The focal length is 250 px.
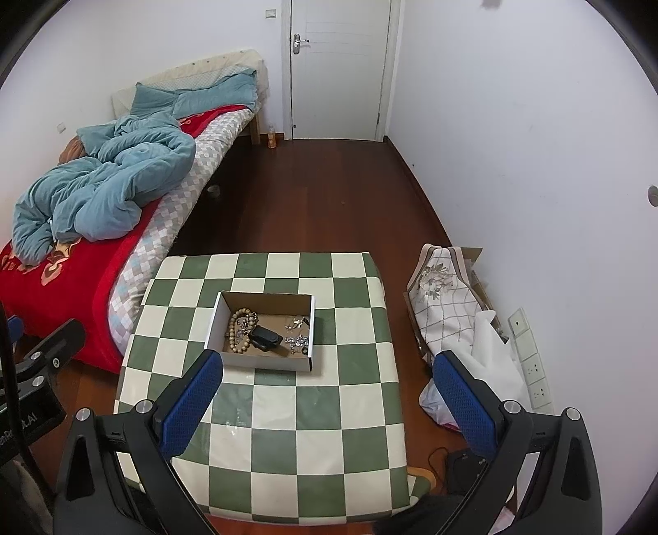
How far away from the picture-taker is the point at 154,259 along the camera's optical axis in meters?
0.61

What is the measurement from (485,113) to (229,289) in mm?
1159

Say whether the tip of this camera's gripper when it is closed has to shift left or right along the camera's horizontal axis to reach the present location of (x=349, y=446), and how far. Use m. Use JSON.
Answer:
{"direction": "right", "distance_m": 0.035}

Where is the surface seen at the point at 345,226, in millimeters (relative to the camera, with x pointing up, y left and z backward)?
(287, -98, -1364)

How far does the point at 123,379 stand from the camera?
0.38m

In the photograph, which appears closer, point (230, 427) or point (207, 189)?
point (230, 427)

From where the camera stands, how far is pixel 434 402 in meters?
0.73

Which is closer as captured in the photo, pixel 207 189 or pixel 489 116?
pixel 489 116

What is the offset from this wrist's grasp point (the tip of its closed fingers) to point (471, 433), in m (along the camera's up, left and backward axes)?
(-0.021, -0.052, 0.059)

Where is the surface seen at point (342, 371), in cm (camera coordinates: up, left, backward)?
(-16.6, -2.7, -44.0)

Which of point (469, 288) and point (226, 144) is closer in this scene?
point (469, 288)

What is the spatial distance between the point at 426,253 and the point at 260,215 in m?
0.96

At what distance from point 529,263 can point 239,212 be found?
146.7cm

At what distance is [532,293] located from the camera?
0.63 meters

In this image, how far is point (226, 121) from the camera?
1.26 meters

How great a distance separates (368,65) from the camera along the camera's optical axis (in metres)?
1.55

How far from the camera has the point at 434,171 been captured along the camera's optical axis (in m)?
1.31

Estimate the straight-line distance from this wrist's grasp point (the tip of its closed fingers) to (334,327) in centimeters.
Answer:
37.1

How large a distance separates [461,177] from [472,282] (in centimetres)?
53.1

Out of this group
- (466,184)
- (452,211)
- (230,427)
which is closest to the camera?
(230,427)

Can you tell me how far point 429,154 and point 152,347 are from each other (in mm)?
1639

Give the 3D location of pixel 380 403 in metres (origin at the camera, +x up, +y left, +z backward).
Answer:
(-0.217, -0.092, -0.404)

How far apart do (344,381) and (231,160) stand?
79.85 inches

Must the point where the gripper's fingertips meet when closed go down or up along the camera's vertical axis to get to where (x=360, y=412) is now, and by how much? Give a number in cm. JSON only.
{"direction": "down", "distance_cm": 19.1}

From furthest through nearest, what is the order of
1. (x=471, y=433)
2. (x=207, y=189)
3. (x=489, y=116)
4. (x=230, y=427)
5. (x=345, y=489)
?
(x=207, y=189), (x=489, y=116), (x=230, y=427), (x=345, y=489), (x=471, y=433)

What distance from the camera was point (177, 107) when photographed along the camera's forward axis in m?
1.44

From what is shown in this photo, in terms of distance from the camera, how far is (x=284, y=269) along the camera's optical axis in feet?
1.90
